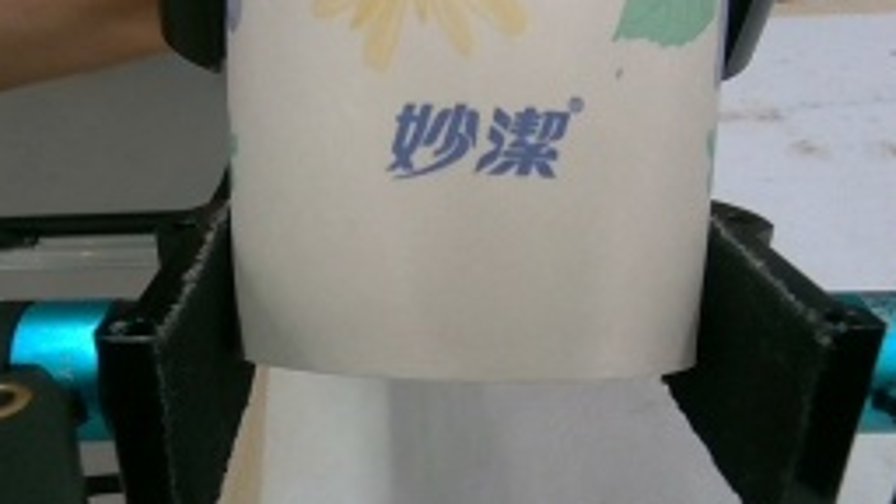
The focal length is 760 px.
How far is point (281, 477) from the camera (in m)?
0.21
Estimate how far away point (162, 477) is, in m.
0.08
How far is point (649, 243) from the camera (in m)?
0.08
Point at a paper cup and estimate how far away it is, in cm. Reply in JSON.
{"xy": [474, 22], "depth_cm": 7.6}
